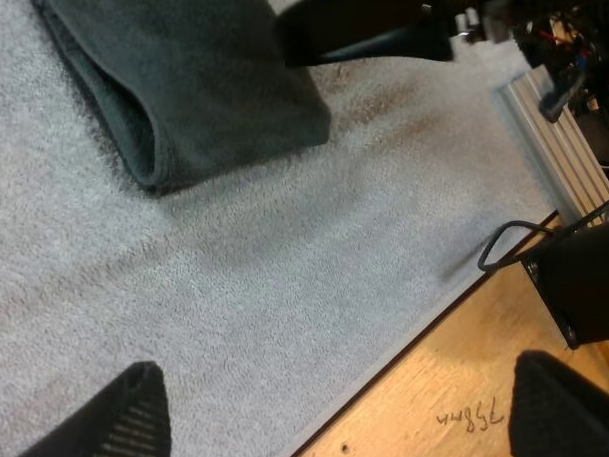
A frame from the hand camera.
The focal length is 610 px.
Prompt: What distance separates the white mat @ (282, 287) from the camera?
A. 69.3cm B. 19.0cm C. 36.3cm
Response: C

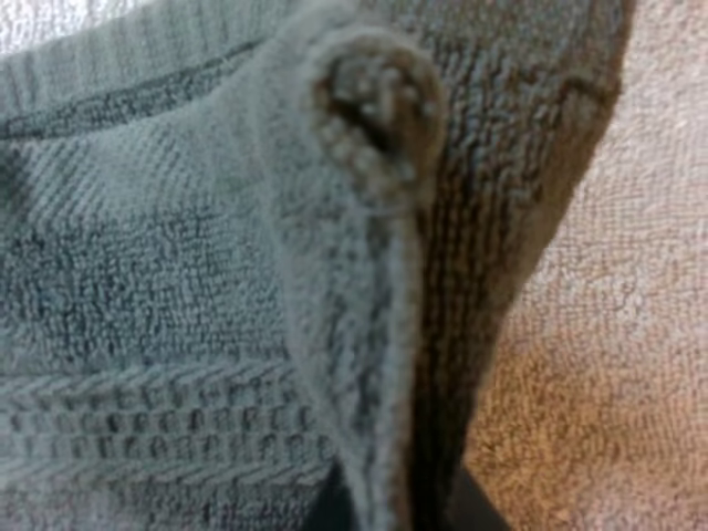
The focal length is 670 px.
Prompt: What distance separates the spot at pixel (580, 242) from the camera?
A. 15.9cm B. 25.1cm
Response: A

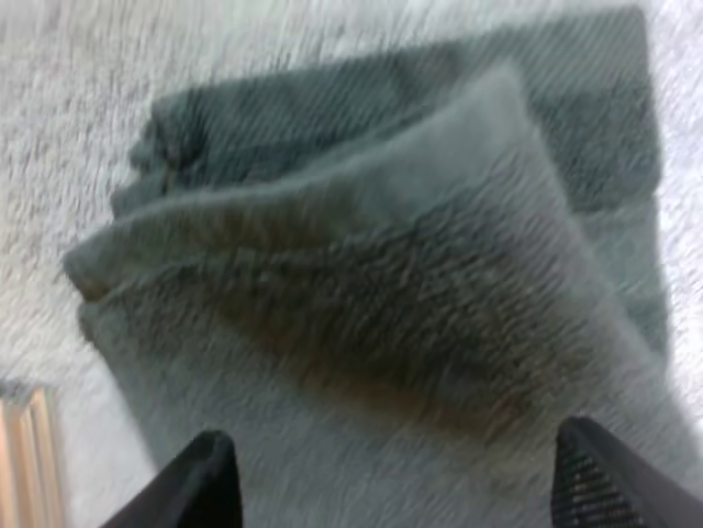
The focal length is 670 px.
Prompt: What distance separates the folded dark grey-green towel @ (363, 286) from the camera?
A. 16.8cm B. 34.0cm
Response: A

